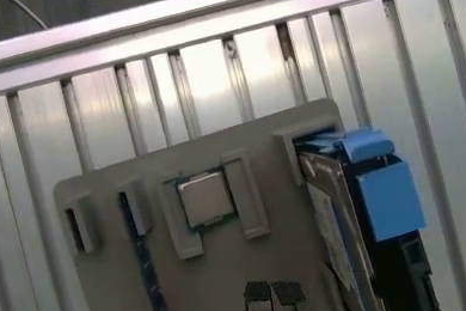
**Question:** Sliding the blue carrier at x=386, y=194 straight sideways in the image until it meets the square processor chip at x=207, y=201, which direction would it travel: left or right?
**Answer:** Left.

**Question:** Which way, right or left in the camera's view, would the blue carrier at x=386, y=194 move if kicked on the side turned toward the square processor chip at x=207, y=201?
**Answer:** Right.

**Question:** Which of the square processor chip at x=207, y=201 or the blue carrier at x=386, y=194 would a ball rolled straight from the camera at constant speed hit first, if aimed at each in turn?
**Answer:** The blue carrier.

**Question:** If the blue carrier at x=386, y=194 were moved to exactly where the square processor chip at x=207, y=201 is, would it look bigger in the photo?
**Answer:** No.

